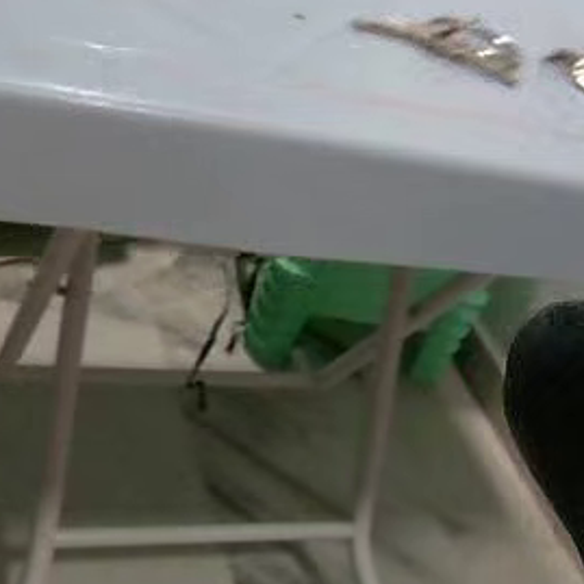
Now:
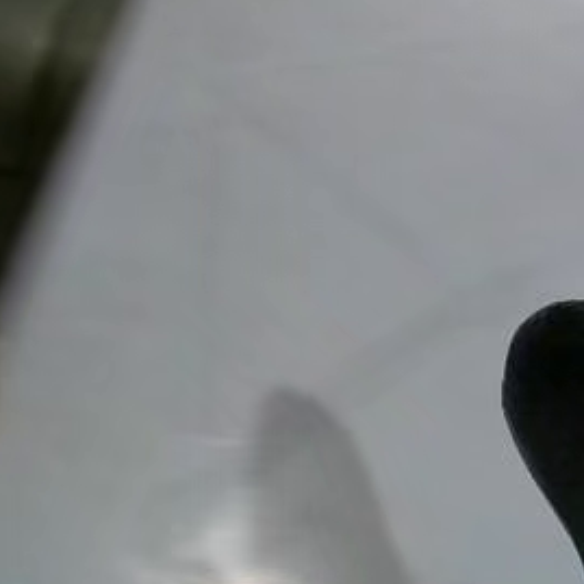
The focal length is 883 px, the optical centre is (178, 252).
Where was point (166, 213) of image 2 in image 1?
out of view
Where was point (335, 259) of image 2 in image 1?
out of view
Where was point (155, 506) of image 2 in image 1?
out of view
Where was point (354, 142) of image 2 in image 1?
out of view
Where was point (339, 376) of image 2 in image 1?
out of view
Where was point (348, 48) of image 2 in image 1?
out of view
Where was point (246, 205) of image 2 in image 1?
out of view
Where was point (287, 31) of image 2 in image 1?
out of view
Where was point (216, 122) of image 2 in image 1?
out of view
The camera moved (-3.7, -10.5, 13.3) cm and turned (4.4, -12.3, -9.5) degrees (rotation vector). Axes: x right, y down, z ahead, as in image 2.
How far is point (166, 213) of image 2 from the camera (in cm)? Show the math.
In image 1: out of view, so can't triangulate
Estimated depth ≈ 20.3 cm
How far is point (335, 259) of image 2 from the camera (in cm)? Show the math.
In image 1: out of view, so can't triangulate
Estimated depth ≈ 20.8 cm
